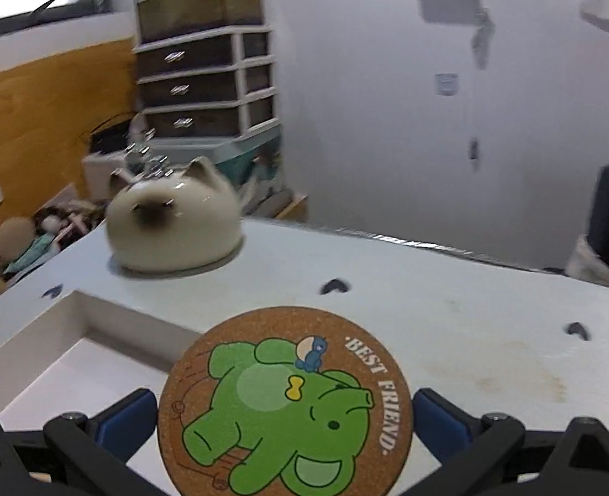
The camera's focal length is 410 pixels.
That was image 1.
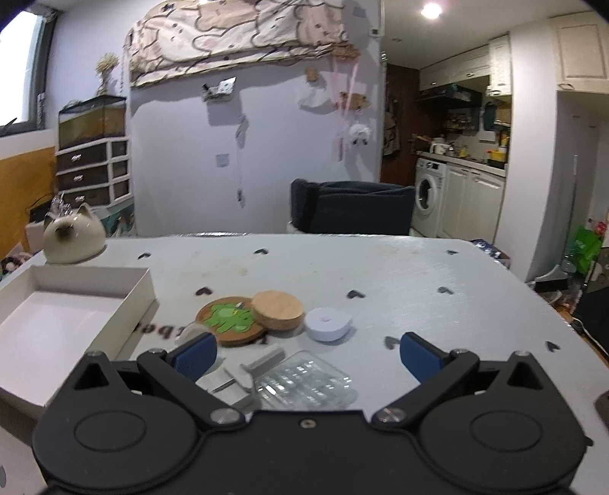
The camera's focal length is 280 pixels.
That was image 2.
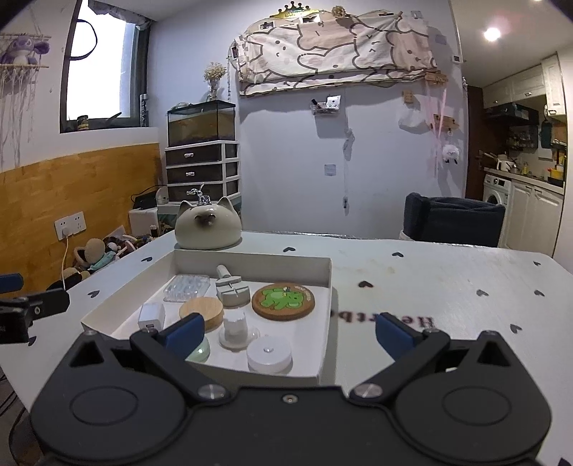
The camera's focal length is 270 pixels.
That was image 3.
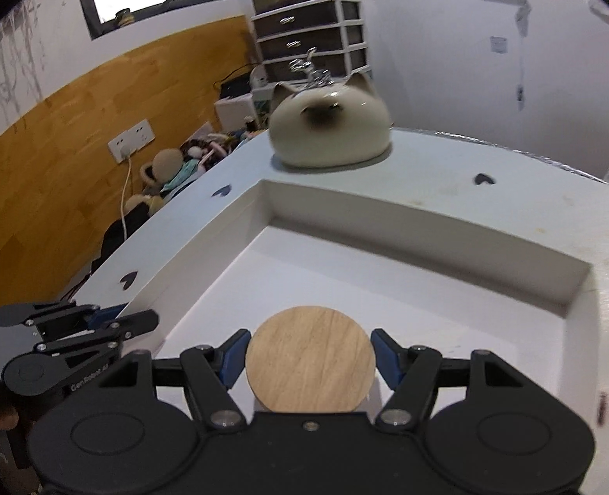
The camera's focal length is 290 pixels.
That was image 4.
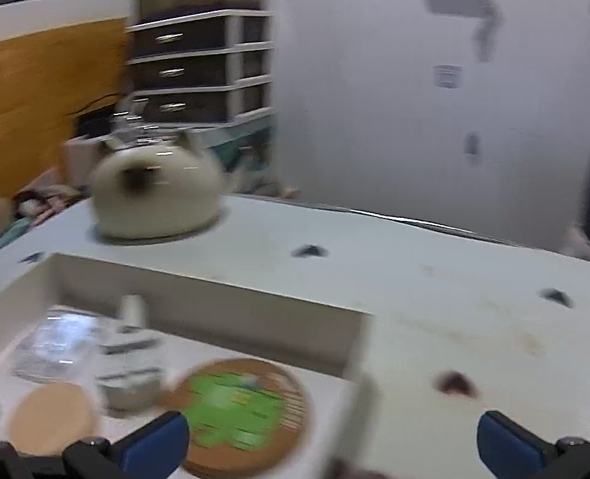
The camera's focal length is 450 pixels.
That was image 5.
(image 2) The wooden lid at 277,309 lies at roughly 35.1 centimetres from the camera.
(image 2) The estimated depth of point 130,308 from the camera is 31.2 centimetres.
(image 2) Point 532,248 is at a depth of 132.7 centimetres.
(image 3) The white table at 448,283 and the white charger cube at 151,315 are 51.7 centimetres apart.
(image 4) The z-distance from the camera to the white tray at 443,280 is 21.7 centimetres.
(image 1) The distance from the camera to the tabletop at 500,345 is 33.3 centimetres.
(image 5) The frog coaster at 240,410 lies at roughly 26.8 centimetres from the camera.
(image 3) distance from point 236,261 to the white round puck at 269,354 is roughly 23.8 centimetres
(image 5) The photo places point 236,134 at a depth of 110.3 centimetres.
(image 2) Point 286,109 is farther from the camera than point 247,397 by 81.7 centimetres.
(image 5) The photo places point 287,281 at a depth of 42.8 centimetres.
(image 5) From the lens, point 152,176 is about 49.4 centimetres away.
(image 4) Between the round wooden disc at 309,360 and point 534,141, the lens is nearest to the round wooden disc at 309,360.
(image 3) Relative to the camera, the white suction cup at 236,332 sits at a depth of 31.8 centimetres.
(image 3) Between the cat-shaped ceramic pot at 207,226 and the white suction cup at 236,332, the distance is 36.7 centimetres.
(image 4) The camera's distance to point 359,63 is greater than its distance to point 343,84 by 51.1 centimetres.
